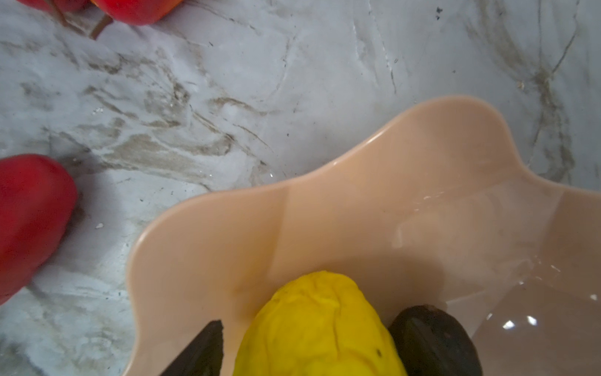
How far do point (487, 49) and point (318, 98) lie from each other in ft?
0.347

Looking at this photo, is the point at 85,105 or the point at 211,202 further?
the point at 85,105

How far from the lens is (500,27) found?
0.471 feet

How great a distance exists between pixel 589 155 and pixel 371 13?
15.4 cm

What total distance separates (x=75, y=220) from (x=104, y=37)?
9.6cm

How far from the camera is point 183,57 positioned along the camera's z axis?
0.146 m

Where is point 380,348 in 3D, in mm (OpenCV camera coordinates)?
(26, 48, 78)

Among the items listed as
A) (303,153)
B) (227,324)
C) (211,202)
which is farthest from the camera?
(303,153)

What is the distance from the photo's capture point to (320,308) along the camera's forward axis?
8.8 centimetres

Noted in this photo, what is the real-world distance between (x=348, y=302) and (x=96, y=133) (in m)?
0.157

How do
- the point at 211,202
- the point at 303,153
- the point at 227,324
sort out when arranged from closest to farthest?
the point at 211,202 → the point at 227,324 → the point at 303,153

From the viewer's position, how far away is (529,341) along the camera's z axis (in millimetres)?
118

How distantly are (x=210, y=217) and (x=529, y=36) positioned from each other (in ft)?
0.662

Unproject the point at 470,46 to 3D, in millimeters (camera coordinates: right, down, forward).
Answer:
(102, -79, 144)

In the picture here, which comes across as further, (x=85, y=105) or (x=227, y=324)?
(x=85, y=105)

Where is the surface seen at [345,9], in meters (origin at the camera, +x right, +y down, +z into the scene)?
(0.027, -0.097, 0.145)

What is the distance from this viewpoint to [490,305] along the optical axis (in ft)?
0.405

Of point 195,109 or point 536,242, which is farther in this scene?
point 195,109

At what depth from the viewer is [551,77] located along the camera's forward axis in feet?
0.467

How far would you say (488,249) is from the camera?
0.109 meters

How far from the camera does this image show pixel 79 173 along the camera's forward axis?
0.145 m

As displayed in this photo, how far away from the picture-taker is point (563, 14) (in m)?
0.143

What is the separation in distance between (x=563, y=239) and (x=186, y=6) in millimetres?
213
